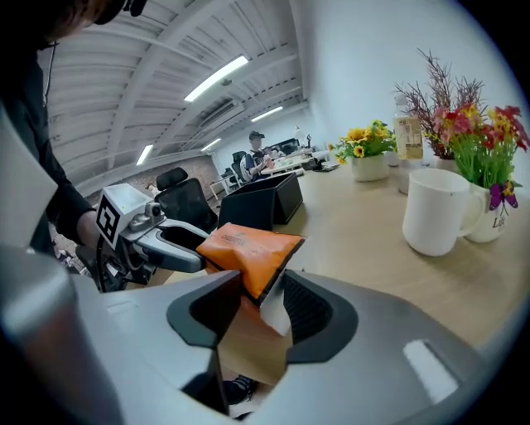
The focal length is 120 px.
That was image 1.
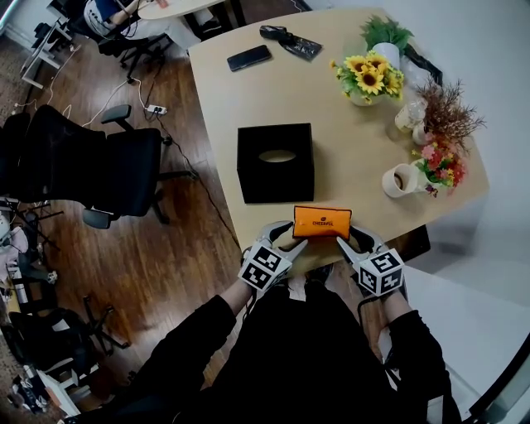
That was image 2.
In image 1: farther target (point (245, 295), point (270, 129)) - Point (270, 129).
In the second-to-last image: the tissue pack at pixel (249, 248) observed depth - 11 centimetres.
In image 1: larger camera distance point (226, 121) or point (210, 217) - Point (226, 121).
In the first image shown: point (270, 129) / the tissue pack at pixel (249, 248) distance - 527 centimetres.
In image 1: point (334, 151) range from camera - 39 centimetres.
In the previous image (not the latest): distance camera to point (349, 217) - 23 centimetres.
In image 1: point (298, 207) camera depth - 35 centimetres.
